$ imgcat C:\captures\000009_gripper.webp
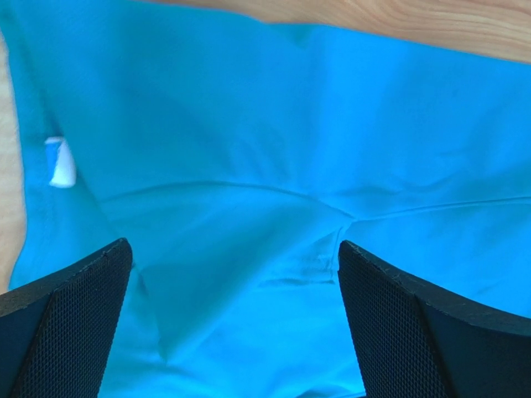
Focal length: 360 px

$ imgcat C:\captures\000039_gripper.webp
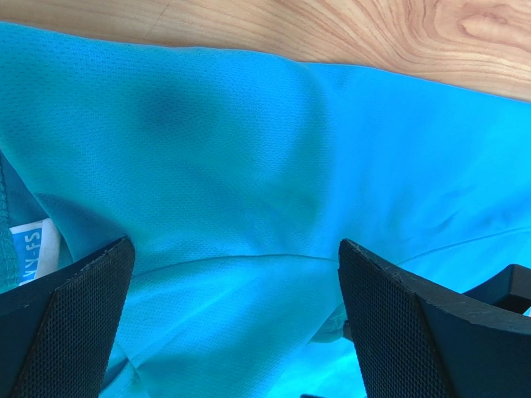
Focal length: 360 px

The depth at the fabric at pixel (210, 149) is 5.9 inches.
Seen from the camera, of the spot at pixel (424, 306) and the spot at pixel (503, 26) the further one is the spot at pixel (503, 26).
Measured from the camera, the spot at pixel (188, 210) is 6.1 inches away.
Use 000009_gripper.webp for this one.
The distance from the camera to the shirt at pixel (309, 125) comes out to 9.2 inches.
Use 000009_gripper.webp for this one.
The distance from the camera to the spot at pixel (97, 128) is 7.2 inches.
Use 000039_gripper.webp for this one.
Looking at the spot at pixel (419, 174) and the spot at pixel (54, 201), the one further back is the spot at pixel (419, 174).
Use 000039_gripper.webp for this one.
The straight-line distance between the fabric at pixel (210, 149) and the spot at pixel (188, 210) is 1.1 inches.
